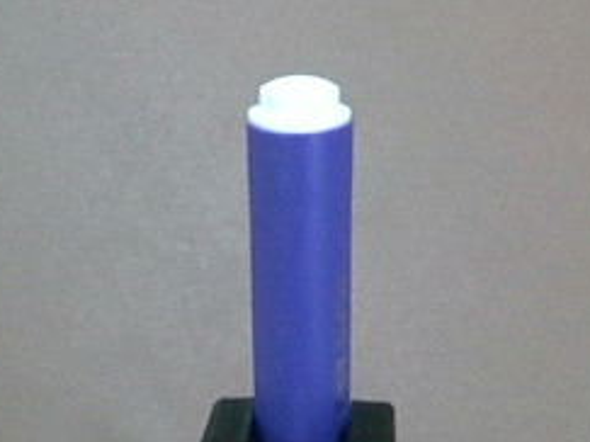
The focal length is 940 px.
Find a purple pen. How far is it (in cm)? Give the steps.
Location: (299, 125)
Edges: (256, 376), (348, 376)
Apparent size = 348 - 256 = 92 px
Real size ~ 1.4 cm
Depth = focal length * real size / apparent size = 940 * 1.4 / 92 = 14.3 cm
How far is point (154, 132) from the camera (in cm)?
32.7
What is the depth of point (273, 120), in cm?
13.4
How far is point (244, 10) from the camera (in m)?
0.351
